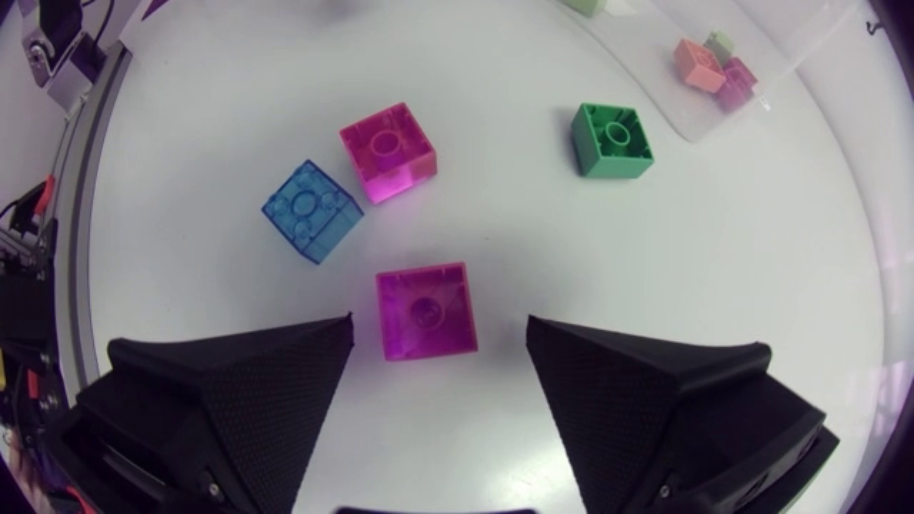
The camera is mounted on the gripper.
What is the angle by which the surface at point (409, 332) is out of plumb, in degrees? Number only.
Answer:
88
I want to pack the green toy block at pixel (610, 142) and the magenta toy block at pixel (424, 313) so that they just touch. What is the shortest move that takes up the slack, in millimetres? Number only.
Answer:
71
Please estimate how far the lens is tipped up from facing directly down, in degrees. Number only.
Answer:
14
